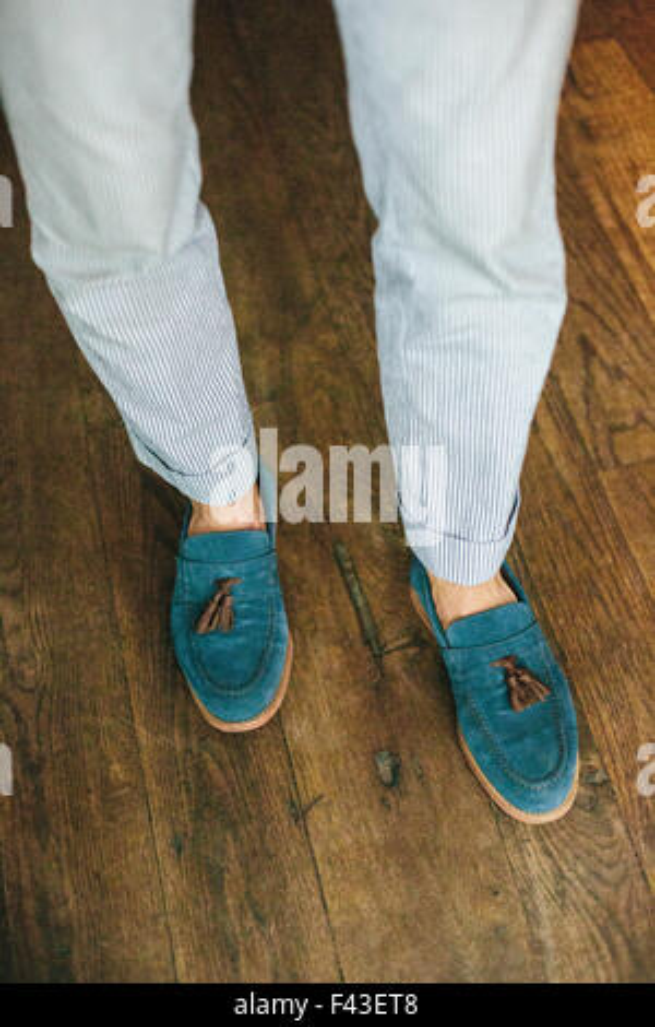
In this image, the depth of the shoe sole at [485, 781] is roughly 116 cm.
Taking depth into account, the shoe sole at [485, 781] and the blue suede loafer at [509, 704] are 7 cm apart.
The width of the shoe sole at [485, 781] is 8 cm.
Looking through the camera, the blue suede loafer at [509, 704] is about 117 cm away.
